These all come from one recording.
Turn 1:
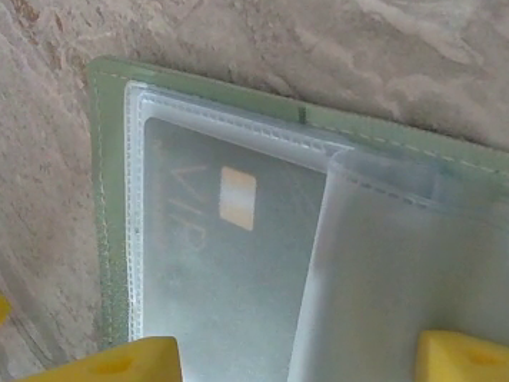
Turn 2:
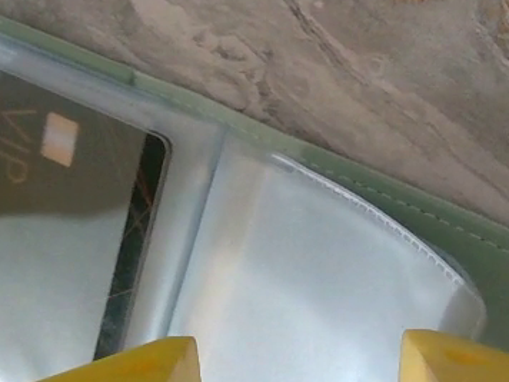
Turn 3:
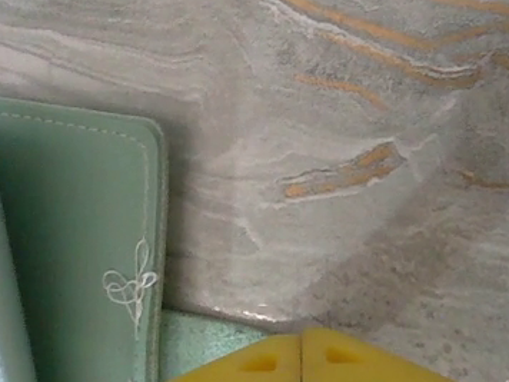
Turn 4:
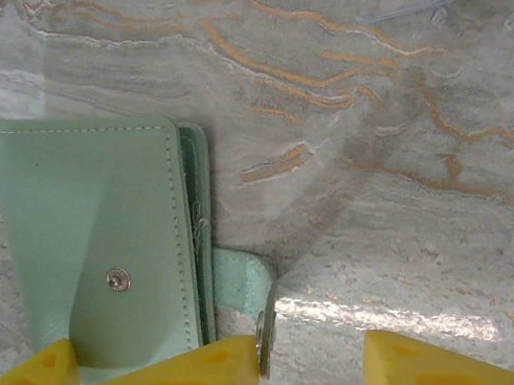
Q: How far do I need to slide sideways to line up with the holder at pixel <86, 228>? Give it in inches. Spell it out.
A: left: three inches
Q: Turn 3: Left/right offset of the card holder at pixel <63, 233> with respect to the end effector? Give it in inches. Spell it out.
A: left: two inches
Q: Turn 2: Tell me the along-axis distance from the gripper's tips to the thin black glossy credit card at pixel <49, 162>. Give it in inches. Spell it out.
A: two inches
